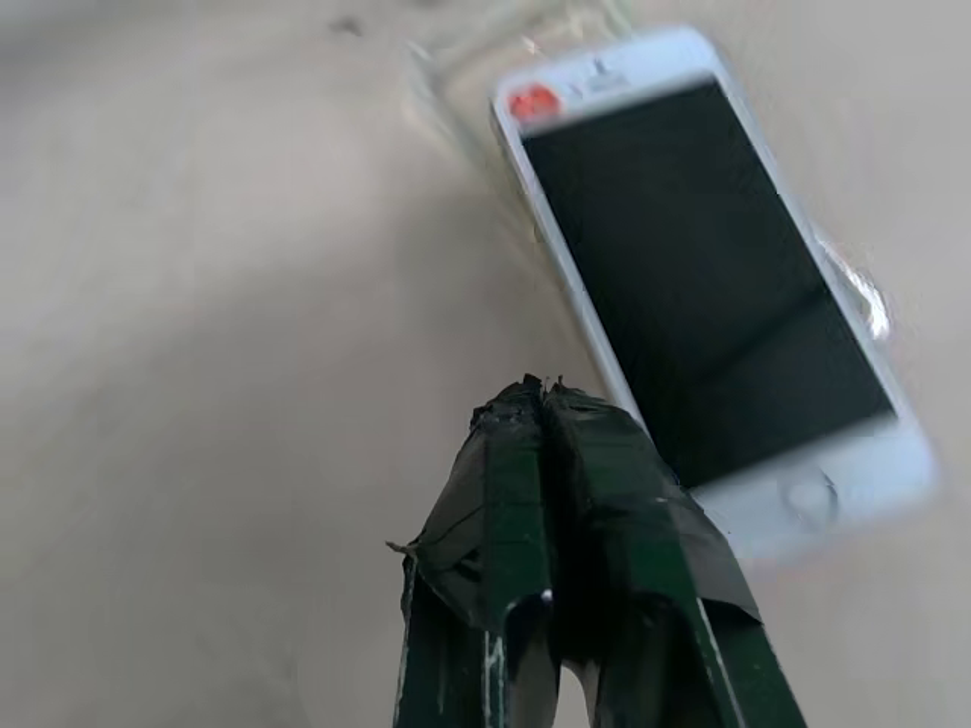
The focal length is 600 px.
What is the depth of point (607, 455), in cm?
6.9
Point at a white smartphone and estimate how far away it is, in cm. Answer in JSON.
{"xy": [780, 425], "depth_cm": 11.7}
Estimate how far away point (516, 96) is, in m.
0.139
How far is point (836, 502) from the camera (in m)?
0.112
